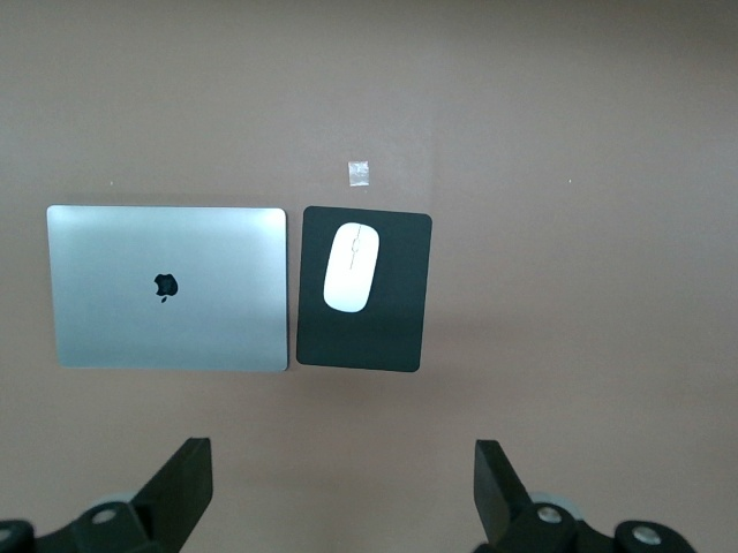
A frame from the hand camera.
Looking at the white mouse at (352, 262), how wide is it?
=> Just about 5.9 centimetres.
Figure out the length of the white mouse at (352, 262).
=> 11.3 centimetres end to end.
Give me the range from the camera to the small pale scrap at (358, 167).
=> The camera is 55.7 centimetres from the small pale scrap at (358, 167).
